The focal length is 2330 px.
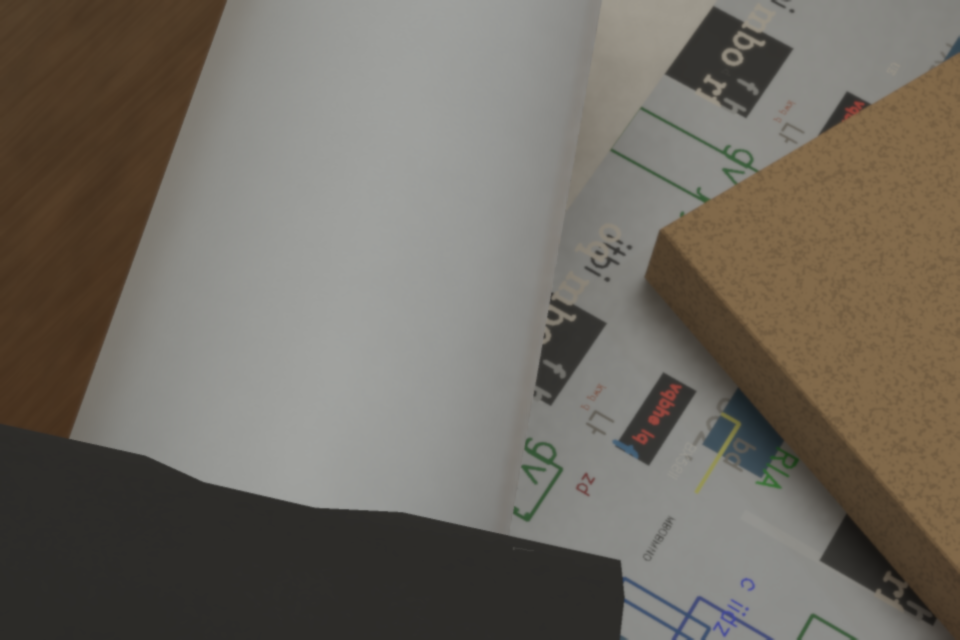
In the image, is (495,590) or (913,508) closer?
(495,590)

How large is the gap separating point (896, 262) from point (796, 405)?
0.228ft

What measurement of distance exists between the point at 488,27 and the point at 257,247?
6.5 centimetres

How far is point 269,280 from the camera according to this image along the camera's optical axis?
317 mm

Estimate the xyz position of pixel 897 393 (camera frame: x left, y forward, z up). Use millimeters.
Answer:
(-148, 826, -26)

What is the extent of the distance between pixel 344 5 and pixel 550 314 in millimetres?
511

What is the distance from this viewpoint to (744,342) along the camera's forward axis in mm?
839

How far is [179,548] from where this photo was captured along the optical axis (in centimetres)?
27.3

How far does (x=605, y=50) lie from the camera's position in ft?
3.067

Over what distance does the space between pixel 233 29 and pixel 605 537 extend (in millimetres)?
474

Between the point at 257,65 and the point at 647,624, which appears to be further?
the point at 647,624

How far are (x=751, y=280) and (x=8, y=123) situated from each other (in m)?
0.400

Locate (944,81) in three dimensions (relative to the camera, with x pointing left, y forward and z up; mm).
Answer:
(-179, 899, 92)

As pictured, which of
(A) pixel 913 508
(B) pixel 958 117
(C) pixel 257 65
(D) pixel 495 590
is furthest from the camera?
(B) pixel 958 117

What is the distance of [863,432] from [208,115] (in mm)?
497

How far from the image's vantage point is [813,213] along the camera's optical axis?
861 mm

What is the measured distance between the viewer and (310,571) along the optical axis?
27.3 cm

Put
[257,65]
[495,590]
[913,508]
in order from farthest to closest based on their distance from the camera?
1. [913,508]
2. [257,65]
3. [495,590]

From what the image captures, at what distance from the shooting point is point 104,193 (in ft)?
3.986

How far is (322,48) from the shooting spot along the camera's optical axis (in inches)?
13.94

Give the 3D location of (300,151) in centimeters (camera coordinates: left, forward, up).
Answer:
(2.6, 33.6, 2.4)

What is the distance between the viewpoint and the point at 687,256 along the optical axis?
0.846 m
